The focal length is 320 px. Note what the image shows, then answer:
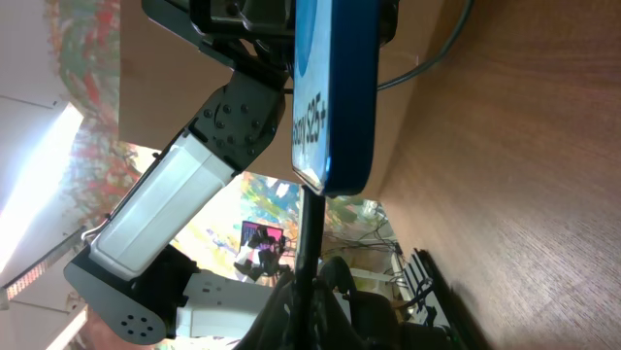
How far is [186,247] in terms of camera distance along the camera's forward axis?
2.59 metres

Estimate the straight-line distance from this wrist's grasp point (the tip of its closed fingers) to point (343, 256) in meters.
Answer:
2.49

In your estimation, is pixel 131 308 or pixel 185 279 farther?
pixel 185 279

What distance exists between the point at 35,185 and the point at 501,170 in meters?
2.75

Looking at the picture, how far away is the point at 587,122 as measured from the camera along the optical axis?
305 millimetres

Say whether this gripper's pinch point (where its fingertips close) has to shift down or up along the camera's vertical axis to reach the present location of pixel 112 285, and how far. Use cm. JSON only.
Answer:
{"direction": "down", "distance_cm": 7.8}

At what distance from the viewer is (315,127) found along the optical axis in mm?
63

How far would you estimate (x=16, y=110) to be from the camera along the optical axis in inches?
88.05

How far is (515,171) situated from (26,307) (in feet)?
11.31

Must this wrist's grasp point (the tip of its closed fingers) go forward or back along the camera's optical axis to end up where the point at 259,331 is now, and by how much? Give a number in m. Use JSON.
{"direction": "back", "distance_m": 0.033}

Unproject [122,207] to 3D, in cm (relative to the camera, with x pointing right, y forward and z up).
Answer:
(-17.9, 30.2, -3.2)

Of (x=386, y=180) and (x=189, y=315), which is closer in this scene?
(x=189, y=315)

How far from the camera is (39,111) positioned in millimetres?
2244

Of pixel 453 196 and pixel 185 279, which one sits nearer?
pixel 185 279

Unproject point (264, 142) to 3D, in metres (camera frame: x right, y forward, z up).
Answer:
(-0.036, 0.263, 0.026)

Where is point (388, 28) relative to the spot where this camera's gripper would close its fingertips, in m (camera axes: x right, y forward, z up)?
(0.039, 0.056, 0.105)

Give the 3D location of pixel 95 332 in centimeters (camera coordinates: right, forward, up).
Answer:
(-200.3, 294.2, -148.7)

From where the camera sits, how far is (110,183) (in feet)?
8.36

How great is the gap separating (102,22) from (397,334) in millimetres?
2596

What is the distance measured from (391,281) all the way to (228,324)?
7.353 ft

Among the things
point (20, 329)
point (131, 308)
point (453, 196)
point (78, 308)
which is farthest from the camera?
point (78, 308)

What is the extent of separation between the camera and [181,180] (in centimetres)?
28.4

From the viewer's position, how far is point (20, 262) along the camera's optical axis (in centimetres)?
240.4

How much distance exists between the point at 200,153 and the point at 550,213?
35.3 cm

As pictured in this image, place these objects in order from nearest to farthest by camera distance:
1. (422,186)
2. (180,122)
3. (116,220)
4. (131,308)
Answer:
1. (116,220)
2. (131,308)
3. (422,186)
4. (180,122)

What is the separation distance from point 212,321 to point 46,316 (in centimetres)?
326.1

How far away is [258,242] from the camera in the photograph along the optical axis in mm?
2490
